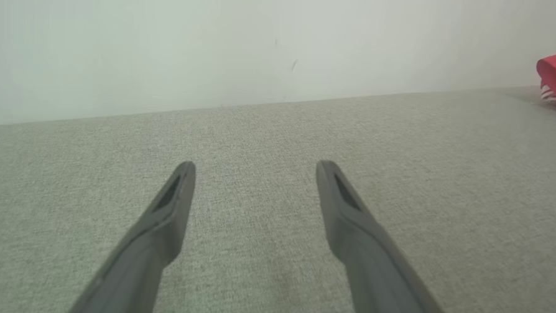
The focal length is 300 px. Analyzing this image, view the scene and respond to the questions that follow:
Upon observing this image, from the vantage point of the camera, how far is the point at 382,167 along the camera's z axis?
9.16 inches

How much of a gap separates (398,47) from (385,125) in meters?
0.324

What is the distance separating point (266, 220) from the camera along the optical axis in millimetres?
175

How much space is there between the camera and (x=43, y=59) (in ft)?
1.263

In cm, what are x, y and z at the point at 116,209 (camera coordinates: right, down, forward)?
(-9.6, 3.2, 17.1)

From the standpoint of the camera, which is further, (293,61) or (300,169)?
(293,61)

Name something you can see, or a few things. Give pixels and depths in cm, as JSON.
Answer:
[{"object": "pale wall", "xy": [226, 18], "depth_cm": 44.1}]

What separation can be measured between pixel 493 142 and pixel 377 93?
0.328 meters

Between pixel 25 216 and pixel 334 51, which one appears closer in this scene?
pixel 25 216

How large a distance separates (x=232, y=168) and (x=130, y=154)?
8.3 centimetres

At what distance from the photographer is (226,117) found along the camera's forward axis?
30.4 centimetres

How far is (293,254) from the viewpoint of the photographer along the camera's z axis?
0.515 feet

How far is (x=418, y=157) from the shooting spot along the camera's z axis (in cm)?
24.8

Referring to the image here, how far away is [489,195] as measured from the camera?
213 millimetres

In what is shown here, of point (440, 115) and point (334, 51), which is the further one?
point (334, 51)

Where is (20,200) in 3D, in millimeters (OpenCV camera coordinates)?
(-161, 27, 172)

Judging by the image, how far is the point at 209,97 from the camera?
1.607ft

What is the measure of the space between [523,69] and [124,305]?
871 millimetres
